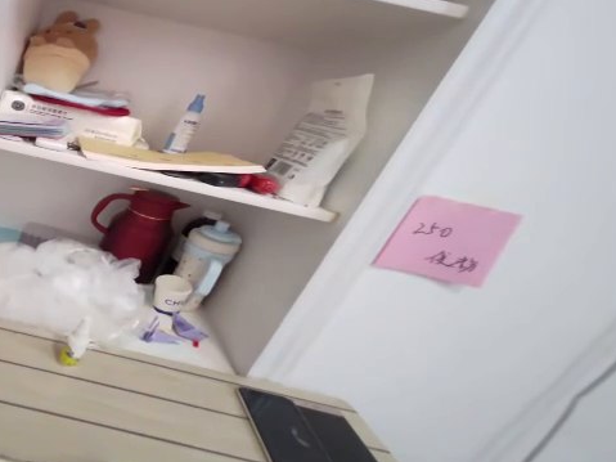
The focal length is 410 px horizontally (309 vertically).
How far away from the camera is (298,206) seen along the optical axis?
0.658 meters

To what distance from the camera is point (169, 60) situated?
0.776 meters

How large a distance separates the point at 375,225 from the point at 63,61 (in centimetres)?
57.9

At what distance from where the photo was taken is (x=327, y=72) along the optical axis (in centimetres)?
82.5

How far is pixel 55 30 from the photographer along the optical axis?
57.4 centimetres

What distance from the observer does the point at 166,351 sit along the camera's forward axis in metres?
0.711

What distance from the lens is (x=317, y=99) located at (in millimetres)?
743

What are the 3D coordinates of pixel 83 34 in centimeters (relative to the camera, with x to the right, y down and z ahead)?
(-32.9, -44.8, 59.5)

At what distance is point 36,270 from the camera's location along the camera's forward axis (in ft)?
2.067

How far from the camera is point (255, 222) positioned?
906 mm

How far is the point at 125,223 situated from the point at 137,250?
0.076 metres

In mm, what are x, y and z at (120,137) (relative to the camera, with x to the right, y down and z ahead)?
(-284, -207, 680)

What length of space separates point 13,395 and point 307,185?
1.725 feet

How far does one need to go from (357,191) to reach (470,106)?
185mm

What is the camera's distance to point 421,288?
0.780 m

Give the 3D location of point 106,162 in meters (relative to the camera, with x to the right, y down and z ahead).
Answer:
(-0.236, -0.110, 0.516)
